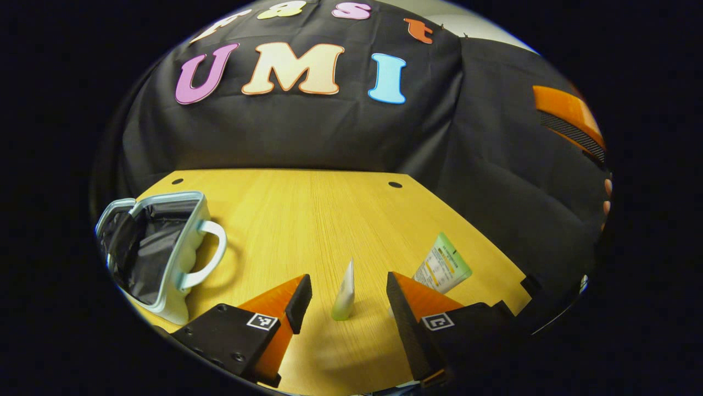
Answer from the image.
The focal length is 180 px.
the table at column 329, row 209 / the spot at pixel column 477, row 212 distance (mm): 743
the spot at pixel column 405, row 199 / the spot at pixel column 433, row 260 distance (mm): 409
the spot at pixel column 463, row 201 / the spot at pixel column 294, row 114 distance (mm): 849
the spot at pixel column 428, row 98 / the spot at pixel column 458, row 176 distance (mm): 427
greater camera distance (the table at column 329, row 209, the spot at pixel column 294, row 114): spot at pixel column 294, row 114
